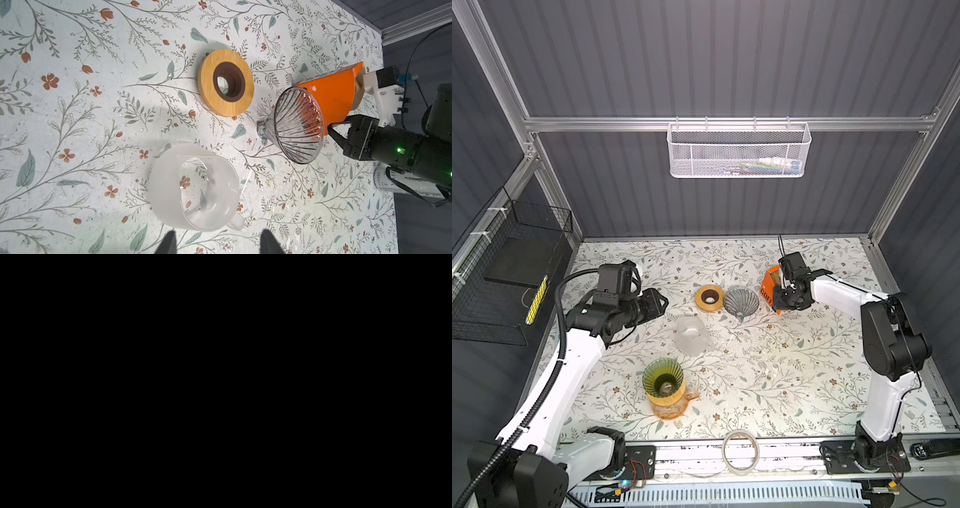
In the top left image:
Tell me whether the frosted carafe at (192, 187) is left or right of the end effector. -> My answer: left.
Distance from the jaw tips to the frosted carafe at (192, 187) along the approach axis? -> Estimated 18.0 centimetres.
